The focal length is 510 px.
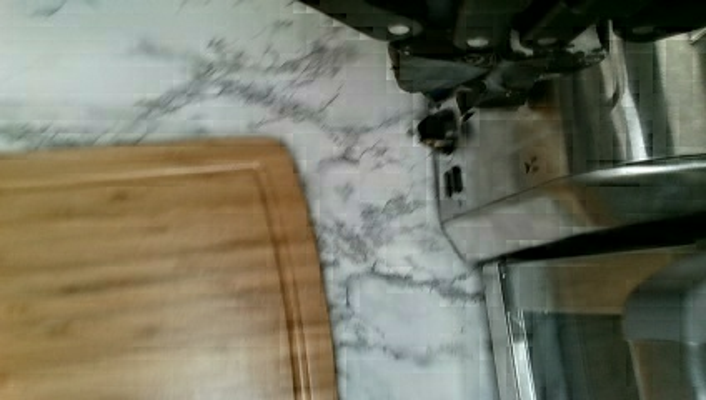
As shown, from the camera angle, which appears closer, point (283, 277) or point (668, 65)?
point (668, 65)

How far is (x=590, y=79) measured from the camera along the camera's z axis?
0.678ft

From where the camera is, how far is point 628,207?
20.3 centimetres

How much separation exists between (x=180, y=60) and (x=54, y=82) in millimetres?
82

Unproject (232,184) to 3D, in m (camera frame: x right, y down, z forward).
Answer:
(-0.082, -0.007, 0.328)

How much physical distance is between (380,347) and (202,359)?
113 millimetres

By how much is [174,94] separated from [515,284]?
9.95 inches

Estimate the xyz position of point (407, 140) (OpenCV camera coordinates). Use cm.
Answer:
(3.3, -3.9, 37.0)

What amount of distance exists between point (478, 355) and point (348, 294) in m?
0.098

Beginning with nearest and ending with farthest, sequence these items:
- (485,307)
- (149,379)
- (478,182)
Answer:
1. (478,182)
2. (149,379)
3. (485,307)

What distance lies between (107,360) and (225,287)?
76mm

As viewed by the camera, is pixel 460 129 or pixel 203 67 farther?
pixel 203 67

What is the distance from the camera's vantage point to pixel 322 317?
12.66 inches

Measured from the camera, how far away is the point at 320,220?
35.0 centimetres

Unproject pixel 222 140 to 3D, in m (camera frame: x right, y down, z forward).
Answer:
(-0.090, -0.035, 0.333)

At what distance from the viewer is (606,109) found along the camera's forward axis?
0.204 m

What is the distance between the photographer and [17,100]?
33.5 cm

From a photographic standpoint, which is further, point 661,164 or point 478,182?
point 478,182

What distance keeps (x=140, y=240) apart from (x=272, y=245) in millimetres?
79

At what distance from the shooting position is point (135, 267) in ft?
1.015

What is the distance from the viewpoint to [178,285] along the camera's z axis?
1.021 ft

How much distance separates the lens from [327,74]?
0.370 m

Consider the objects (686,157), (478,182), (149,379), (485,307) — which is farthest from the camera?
(485,307)
